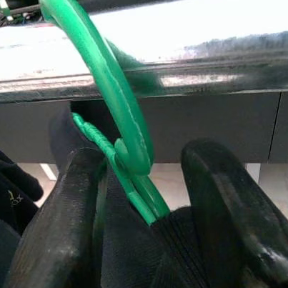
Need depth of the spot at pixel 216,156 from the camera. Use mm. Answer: 86 mm, roughly.
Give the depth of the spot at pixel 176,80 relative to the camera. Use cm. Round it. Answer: Estimated at 9 cm.
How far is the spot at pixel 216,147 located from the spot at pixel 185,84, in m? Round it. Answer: Close to 0.02 m.
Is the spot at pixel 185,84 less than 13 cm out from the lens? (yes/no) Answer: Yes.
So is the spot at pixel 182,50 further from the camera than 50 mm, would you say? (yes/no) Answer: Yes.
